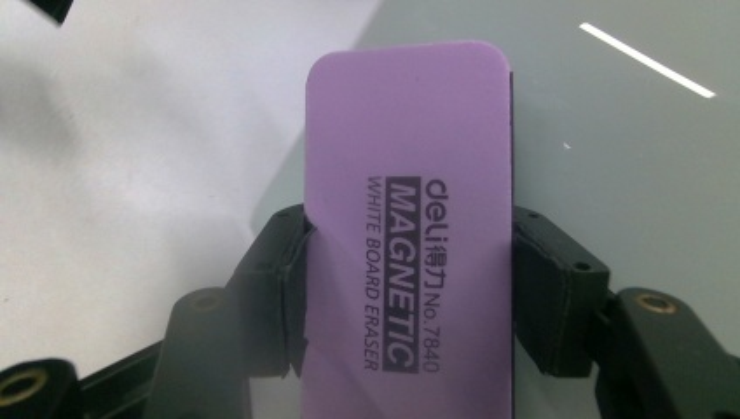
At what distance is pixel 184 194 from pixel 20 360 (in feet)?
0.31

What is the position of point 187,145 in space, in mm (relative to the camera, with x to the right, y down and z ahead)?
(-109, -38, 227)

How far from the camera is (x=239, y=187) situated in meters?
0.22

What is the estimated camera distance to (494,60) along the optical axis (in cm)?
7.8

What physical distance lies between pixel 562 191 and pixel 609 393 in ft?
0.22

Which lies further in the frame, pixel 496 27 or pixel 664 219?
pixel 496 27

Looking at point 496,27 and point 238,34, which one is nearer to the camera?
point 496,27

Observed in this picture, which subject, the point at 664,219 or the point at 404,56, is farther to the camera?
the point at 664,219

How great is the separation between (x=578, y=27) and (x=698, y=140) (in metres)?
0.05

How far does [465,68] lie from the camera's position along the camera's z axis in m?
0.08

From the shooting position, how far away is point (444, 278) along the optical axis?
0.07m

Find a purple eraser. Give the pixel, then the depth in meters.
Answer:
(411,217), 0.078 meters

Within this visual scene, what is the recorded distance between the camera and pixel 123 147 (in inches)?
8.39

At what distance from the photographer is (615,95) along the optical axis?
0.367ft

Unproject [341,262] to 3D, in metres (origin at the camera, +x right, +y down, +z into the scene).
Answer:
(-0.006, 0.011, 0.080)

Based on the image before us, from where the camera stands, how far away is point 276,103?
0.911 feet

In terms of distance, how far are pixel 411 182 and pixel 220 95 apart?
0.23 meters

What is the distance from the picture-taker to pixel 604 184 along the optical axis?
0.364 ft
